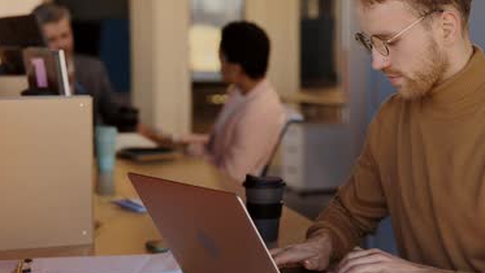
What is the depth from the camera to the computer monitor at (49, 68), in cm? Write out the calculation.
Edge pixels: (21, 93), (72, 93)
Actual span across the view: about 13.7 cm
Span in the image = 72 - 21 = 51 px
Focal length: about 950 px
Depth = focal length * actual span / span in the image = 950 * 13.7 / 51 = 255.2 cm
